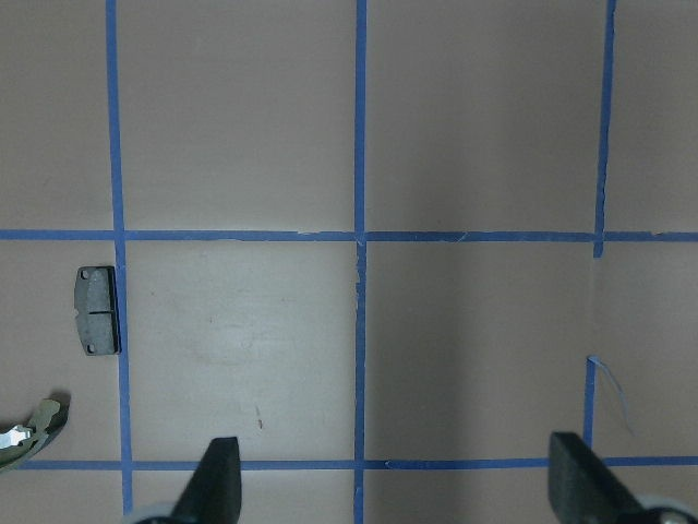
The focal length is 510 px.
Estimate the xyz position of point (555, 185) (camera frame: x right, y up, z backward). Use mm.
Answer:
(205, 80, -510)

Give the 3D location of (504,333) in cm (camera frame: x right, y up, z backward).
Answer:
(15.8, -7.2, -52.3)

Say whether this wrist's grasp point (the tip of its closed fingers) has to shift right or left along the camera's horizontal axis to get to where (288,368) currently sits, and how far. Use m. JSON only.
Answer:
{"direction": "left", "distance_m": 0.078}

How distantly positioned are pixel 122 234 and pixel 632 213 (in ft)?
1.687

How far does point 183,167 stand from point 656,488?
1.969 ft

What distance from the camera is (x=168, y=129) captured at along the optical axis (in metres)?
0.496

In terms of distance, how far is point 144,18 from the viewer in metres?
0.485

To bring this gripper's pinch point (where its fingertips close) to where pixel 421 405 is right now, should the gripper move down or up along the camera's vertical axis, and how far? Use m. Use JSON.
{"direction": "down", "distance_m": 0.090}

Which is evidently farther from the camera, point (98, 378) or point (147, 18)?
point (98, 378)

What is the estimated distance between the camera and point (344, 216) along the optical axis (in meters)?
0.508

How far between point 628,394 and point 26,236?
2.093 ft

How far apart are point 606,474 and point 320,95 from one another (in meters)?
0.443

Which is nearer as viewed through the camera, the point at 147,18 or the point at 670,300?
the point at 147,18

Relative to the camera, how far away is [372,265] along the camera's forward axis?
51.3 cm

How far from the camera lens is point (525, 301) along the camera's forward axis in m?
0.520

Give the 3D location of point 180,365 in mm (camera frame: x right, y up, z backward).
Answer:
(-175, -103, -518)

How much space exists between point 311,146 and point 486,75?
0.611 feet

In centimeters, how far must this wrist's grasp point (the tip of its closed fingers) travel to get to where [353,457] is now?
39.9

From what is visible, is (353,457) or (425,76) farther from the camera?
(353,457)

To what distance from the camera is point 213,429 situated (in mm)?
525

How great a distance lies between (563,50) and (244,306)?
0.406 m

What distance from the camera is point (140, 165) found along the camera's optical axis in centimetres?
49.8

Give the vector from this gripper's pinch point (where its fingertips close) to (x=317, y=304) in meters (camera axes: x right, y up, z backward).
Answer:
(-0.047, 0.017, -0.355)

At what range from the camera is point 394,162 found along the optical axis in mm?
504

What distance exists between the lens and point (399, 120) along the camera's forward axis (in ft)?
1.640
